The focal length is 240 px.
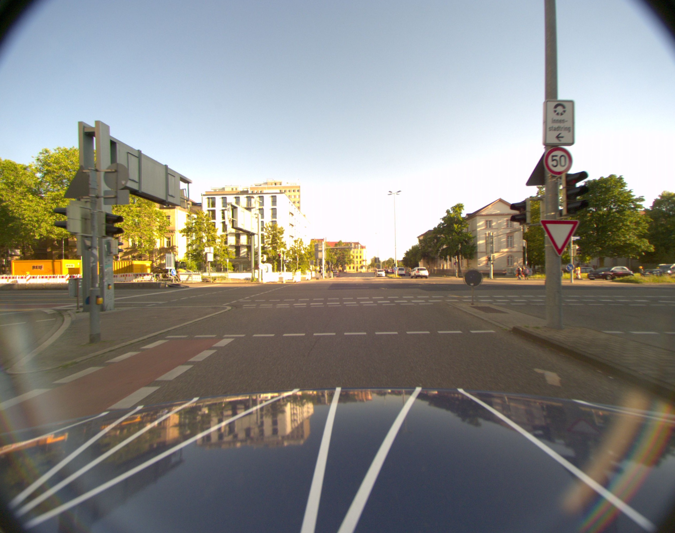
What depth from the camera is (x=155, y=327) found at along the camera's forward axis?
23.3 ft

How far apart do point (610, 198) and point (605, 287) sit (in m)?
33.3

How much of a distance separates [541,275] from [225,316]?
1884 inches

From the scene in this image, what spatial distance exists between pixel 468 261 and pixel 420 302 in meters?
51.1

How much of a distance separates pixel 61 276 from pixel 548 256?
7397cm

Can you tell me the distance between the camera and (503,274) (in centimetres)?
4614

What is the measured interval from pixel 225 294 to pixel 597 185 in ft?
188

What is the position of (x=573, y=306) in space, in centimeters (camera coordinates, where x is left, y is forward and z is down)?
(-919, 927, 146)

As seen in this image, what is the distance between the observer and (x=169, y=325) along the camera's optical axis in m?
7.22

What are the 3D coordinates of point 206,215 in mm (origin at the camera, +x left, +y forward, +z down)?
(23799, 42740, -9673)

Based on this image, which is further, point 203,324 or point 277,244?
point 277,244

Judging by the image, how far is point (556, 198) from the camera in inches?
1829

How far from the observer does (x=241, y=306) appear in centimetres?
1060

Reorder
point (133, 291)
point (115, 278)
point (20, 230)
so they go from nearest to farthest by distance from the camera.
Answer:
point (133, 291)
point (115, 278)
point (20, 230)

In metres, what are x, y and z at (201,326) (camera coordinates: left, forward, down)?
(4.08, 7.06, 1.72)

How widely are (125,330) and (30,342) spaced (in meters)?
1.82

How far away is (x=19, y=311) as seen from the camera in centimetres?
1057

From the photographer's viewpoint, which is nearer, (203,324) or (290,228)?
(203,324)

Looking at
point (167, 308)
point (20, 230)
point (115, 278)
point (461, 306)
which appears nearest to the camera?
point (461, 306)

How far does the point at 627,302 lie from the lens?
10446mm

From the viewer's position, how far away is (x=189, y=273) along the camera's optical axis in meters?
24.4

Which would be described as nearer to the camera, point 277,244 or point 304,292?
point 304,292

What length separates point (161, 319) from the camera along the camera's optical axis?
26.6ft
